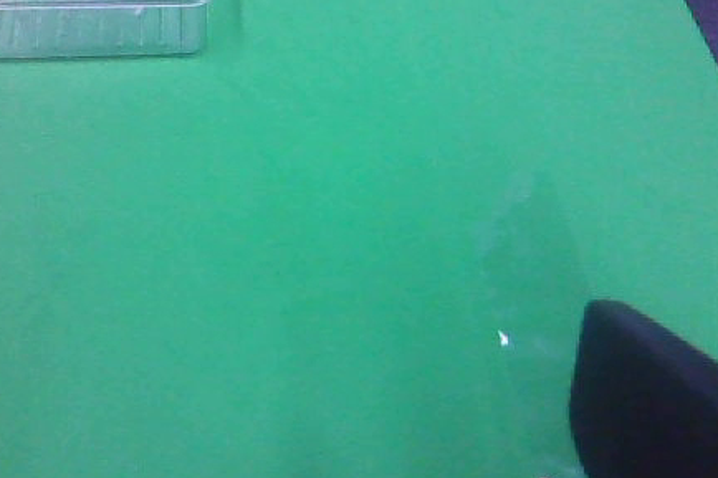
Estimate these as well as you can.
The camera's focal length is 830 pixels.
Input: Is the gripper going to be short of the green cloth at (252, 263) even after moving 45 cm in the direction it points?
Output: No
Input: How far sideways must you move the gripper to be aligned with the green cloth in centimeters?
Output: 0.8 cm to the left
